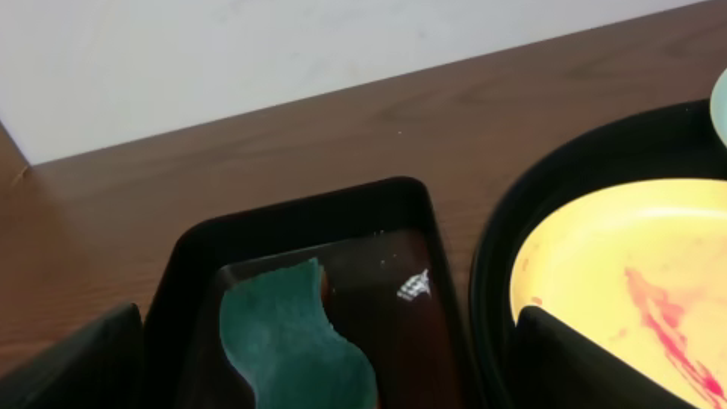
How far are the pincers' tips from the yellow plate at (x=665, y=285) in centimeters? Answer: About 25.1 centimetres.
